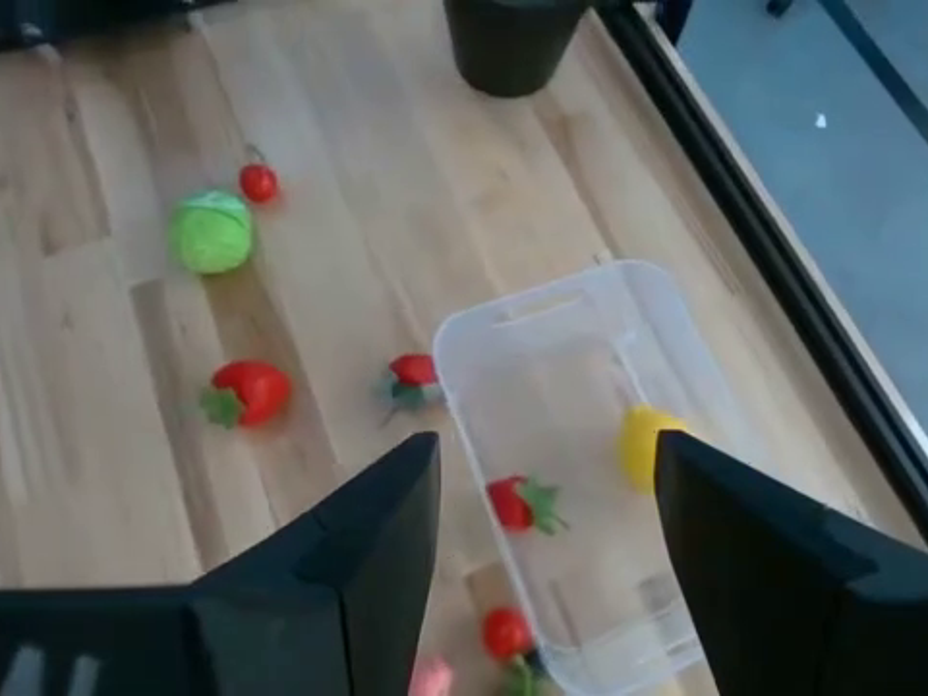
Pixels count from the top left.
Operator: How far is the tupperware at (548, 308) from where the fingertips are? Measure in centimetres.
Robot: 32.2
